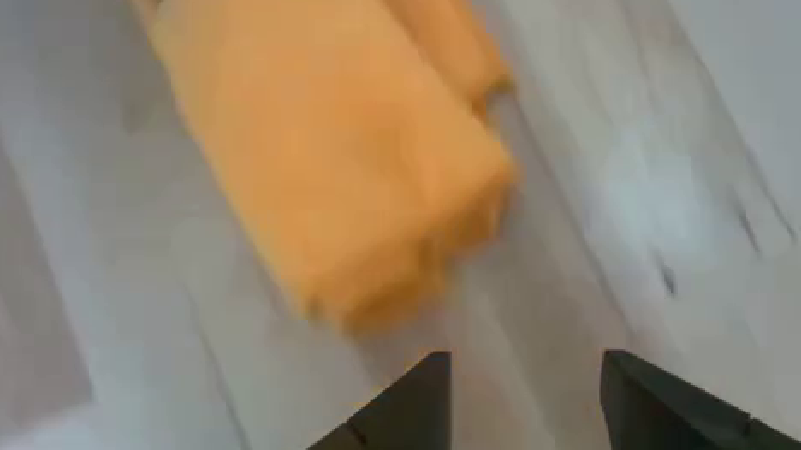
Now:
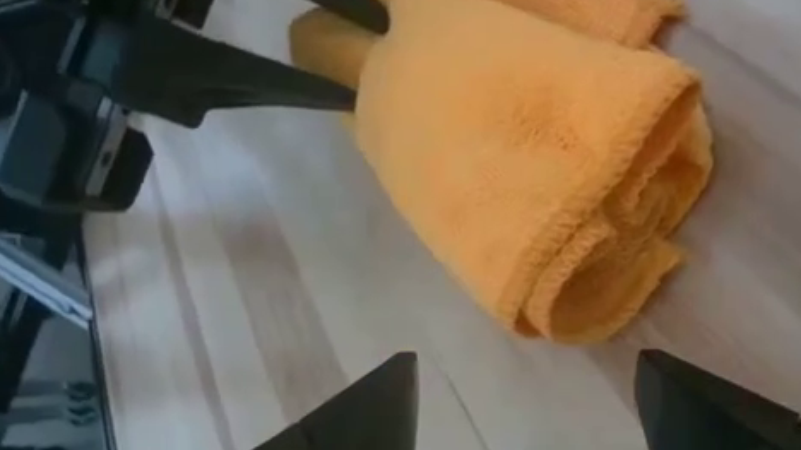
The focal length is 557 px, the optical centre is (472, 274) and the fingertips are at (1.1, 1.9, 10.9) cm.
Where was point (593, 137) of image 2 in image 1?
[429, 183]
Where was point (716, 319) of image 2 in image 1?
[453, 333]
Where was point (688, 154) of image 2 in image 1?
[485, 214]
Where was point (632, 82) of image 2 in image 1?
[470, 157]
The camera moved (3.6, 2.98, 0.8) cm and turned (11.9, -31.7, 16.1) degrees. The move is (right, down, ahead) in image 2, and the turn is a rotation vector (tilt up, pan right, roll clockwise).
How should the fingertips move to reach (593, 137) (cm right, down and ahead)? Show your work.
In image 1: (429, 183)
Lens distortion: small
Without the rotation = (429, 183) rotated by (-11.9, 31.7, -16.1) degrees = (744, 267)
Parallax in x = 744 − 593 = 151 px
Pixels from centre = 744 − 472 = 272 px
Depth = (focal length × move right − pixels from centre × move ahead) / parallax = (557 × 3.6 − 272 × 0.8) / 151 = (2005.2 − 217.6) / 151 = 1787.6 / 151 = 11.8 cm
Right of the camera = (x − centre x) × depth / focal length = (593 − 472) × 11.8 / 557 = 2.6 cm
Down from the camera = (y − centre y) × depth / focal length = (137 − 274) × 11.8 / 557 = -2.9 cm
From the fingertips = (right, down, depth) − fingertips = (2.6, -2.9, 11.8) − (1.1, 1.9, 10.9) = (1.5, -4.8, 0.9) cm
If I closed now, would that point be between the fingertips? no
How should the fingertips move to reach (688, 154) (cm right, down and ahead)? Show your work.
In image 1: (485, 214)
Lens distortion: small
Without the rotation = (485, 214) rotated by (-11.9, 31.7, -16.1) degrees = (826, 280)
Parallax in x = 826 − 688 = 138 px
Pixels from centre = 826 − 472 = 354 px
Depth = (focal length × move right − pixels from centre × move ahead) / parallax = (557 × 3.6 − 354 × 0.8) / 138 = (2005.2 − 283.2) / 138 = 1722 / 138 = 12.5 cm
Right of the camera = (x − centre x) × depth / focal length = (688 − 472) × 12.5 / 557 = 4.8 cm
Down from the camera = (y − centre y) × depth / focal length = (154 − 274) × 12.5 / 557 = -2.7 cm
From the fingertips = (right, down, depth) − fingertips = (4.8, -2.7, 12.5) − (1.1, 1.9, 10.9) = (3.7, -4.6, 1.6) cm
If I closed now, would that point be between the fingertips? no
